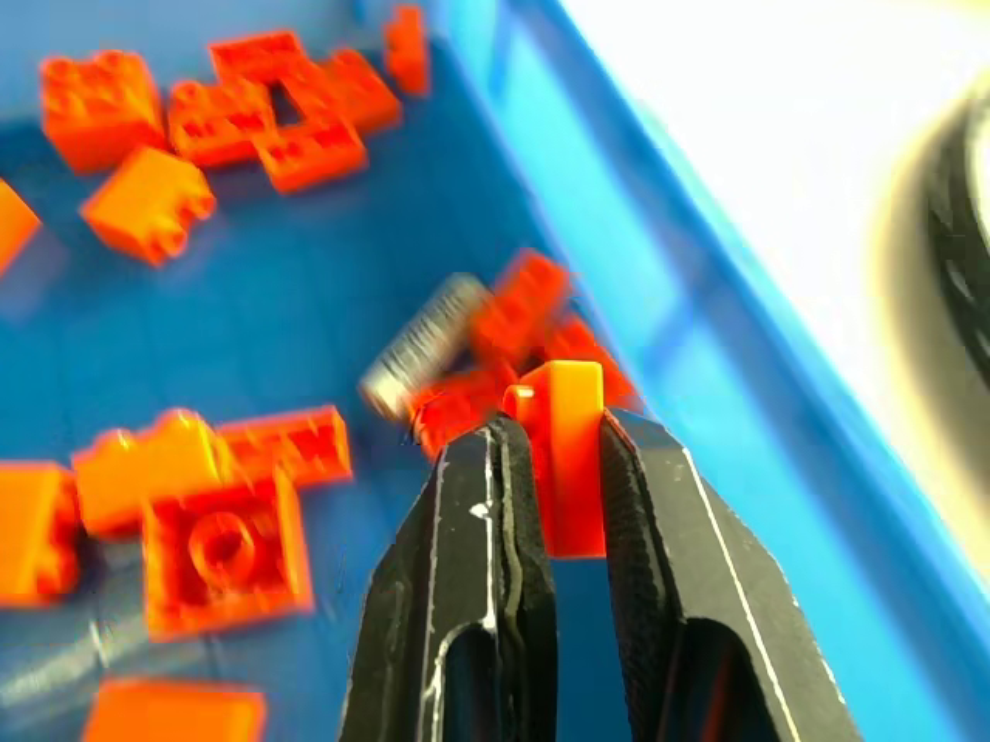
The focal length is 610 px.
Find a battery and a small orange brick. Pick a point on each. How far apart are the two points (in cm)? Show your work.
Battery: pixel (419, 342), depth: about 17.2 cm
Small orange brick: pixel (570, 449), depth: about 9.4 cm
Offset in the image plane: about 3.8 cm
Depth offset = 17.2 - 9.4 = 7.8 cm
Distance = sqrt(offset in the image plane^2 + depth offset^2) = sqrt(3.8^2 + 7.8^2) = 8.7 cm
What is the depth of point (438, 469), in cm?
7.5
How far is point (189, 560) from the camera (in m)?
0.14
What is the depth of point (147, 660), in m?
0.14
